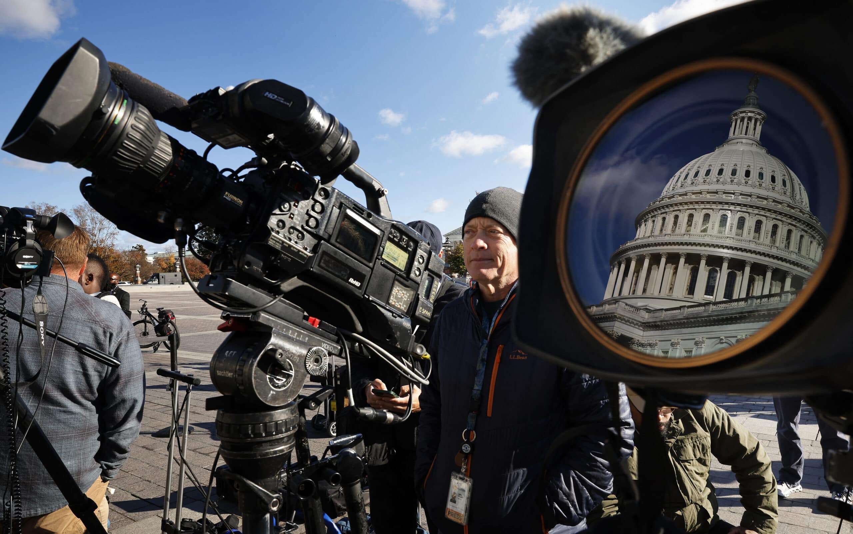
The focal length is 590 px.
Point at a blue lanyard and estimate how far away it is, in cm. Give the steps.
Position in the image: (483, 361)
Edge pixels: (469, 438), (515, 282)
Apparent size = √((515 − 469)² + (438 − 282)²) = 163 px
True size ≈ 42.0 cm
Depth = focal length × true size / apparent size = 590 × 42.0 / 163 = 152.0 cm
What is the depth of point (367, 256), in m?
1.66
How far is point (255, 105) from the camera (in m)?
1.35
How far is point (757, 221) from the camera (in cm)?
52.4
